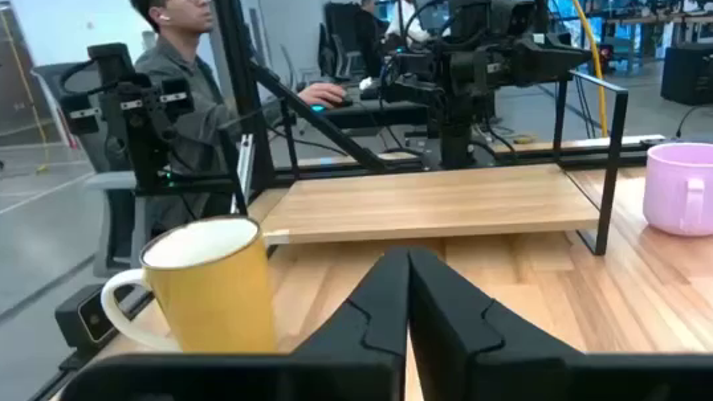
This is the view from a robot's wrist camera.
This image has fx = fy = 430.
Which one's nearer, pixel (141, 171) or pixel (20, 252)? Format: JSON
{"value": "pixel (141, 171)"}
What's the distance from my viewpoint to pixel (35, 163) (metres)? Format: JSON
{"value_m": 4.8}
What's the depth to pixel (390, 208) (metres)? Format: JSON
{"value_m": 0.6}
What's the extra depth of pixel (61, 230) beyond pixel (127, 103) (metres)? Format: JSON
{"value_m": 2.2}
